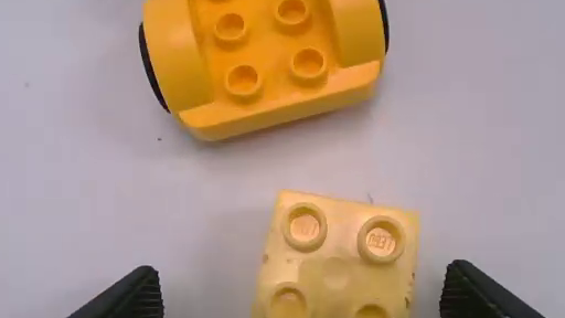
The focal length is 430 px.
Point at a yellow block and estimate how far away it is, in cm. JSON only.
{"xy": [338, 276], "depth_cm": 8.9}
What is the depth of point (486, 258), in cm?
10.7
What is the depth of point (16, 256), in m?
0.113
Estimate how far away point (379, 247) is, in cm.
9.1
